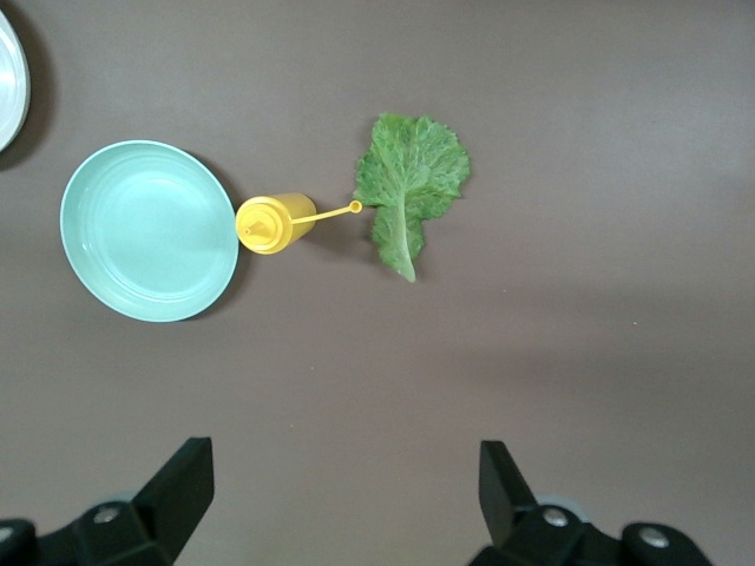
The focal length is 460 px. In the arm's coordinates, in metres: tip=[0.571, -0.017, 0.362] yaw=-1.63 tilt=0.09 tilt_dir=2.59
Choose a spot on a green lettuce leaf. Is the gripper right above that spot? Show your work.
Green lettuce leaf: pixel (413, 170)
Going straight down, the gripper lands at: (381, 274)
Gap right in the image ≈ 0.035 m
Gap up in the image ≈ 0.114 m
Image right, in the arm's axes = (cos(yaw), sin(yaw)) = (cos(-1.63), sin(-1.63)) = (-0.059, -0.998)
Image up, in the arm's axes = (-sin(yaw), cos(yaw)) = (0.998, -0.059)
Move = gap right × image right + gap up × image up = 0.035 × (-0.059, -0.998) + 0.114 × (0.998, -0.059) = (0.112, -0.042) m
Target = tip + move = (0.571, -0.017) + (0.112, -0.042) = (0.683, -0.059) m
Length of the move = √(0.112² + (-0.042)²) = 0.120 m
Lined up (within 0.02 m)? 0.120 ≥ 0.02, so no
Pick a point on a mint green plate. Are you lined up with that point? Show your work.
Mint green plate: pixel (148, 221)
Going straight down, the gripper lands at: (381, 274)
Gap right in the image ≈ -0.262 m
Gap up in the image ≈ 0.064 m
Image right, in the arm's axes = (cos(yaw), sin(yaw)) = (cos(-1.63), sin(-1.63)) = (-0.059, -0.998)
Image up, in the arm's axes = (-sin(yaw), cos(yaw)) = (0.998, -0.059)
Move = gap right × image right + gap up × image up = -0.262 × (-0.059, -0.998) + 0.064 × (0.998, -0.059) = (0.079, 0.258) m
Target = tip + move = (0.571, -0.017) + (0.079, 0.258) = (0.650, 0.241) m
Length of the move = √(0.079² + 0.258²) = 0.270 m
Lined up (within 0.02 m)? 0.270 ≥ 0.02, so no
